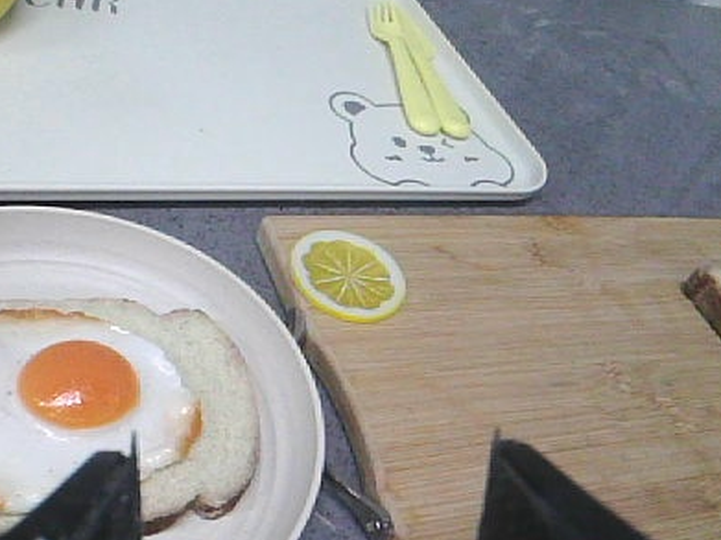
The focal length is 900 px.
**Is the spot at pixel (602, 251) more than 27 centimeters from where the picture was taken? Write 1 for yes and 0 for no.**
1

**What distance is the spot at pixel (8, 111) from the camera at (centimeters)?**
Around 45.7 centimeters.

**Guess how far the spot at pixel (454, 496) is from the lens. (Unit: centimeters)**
Around 35.9 centimeters.

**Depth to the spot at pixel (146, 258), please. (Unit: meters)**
Around 0.391 meters.

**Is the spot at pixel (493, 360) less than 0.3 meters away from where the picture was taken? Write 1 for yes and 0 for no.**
0

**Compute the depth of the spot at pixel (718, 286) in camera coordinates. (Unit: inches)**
Around 19.8 inches.

